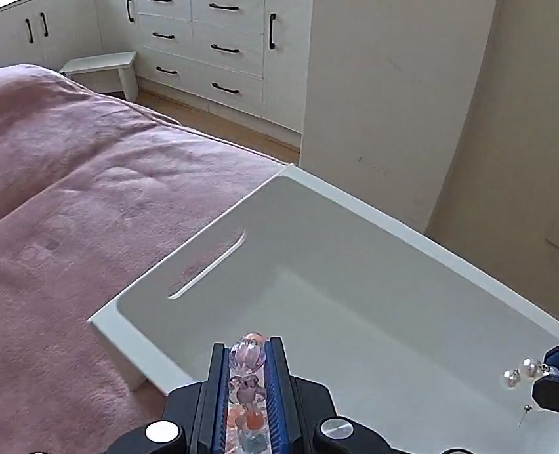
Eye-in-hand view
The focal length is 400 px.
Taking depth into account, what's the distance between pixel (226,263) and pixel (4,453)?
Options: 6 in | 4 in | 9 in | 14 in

9 in

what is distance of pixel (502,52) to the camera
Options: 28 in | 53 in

28 in

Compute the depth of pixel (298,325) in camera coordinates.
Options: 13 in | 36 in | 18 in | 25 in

13 in

